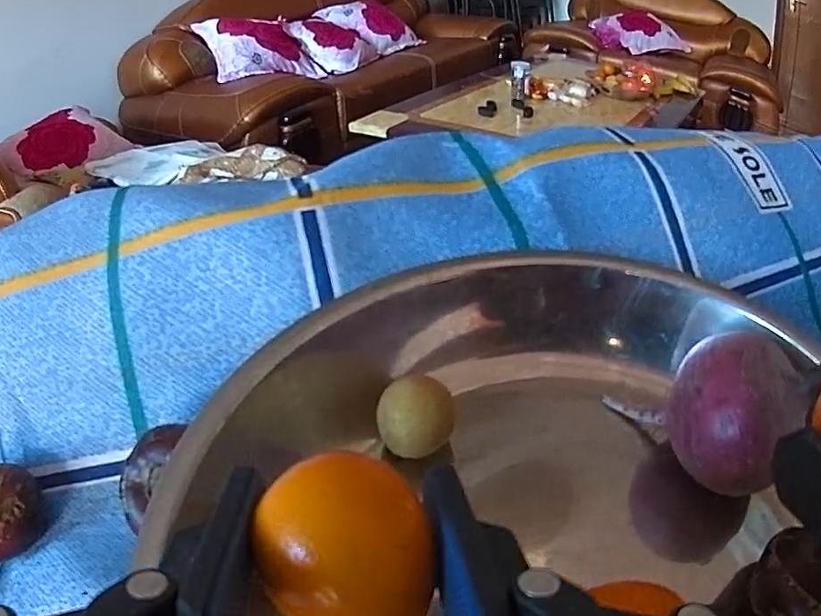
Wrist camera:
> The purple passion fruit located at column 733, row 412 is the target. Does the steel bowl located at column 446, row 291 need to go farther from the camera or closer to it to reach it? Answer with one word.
closer
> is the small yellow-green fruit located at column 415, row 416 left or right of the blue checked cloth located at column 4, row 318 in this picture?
right
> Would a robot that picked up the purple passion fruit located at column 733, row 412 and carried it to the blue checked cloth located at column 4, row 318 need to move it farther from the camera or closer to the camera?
farther
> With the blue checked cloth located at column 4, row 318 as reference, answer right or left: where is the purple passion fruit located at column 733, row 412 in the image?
right
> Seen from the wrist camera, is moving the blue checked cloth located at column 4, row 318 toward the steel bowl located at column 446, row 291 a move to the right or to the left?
right
